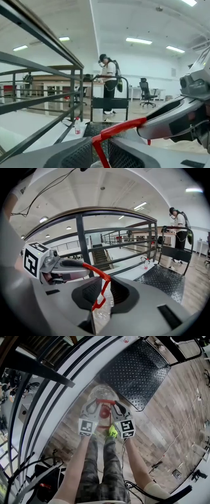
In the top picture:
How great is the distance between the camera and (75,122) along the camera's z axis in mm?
859

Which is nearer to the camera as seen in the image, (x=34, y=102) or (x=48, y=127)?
(x=34, y=102)

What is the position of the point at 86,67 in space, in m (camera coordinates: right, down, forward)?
(-1.104, -1.013, 5.155)

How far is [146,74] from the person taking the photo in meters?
5.231

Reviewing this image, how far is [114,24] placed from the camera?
3574mm

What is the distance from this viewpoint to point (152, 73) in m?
5.237

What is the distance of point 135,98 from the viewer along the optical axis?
5.221 m

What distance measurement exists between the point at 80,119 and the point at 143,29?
4.596 m

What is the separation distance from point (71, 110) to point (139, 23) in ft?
14.216

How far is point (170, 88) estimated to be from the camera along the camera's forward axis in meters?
5.299

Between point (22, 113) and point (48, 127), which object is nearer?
point (48, 127)

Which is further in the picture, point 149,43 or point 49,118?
point 149,43

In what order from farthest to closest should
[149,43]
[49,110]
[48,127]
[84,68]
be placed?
1. [84,68]
2. [149,43]
3. [49,110]
4. [48,127]

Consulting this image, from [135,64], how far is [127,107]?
15.172 feet

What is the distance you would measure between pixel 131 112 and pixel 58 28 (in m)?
4.767

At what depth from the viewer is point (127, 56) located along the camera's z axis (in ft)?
16.948

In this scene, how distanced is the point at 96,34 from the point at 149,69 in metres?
4.051

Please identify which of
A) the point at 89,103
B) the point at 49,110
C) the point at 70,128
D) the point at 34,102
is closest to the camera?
the point at 34,102

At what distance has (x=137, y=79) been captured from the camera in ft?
17.184

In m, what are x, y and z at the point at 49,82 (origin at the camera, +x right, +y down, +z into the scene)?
(-1.037, -0.053, 1.429)

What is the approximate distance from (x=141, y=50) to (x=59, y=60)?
521.8 cm

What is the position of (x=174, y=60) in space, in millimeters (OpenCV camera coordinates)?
(4901, -1795, 5244)

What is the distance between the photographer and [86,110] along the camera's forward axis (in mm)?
2379
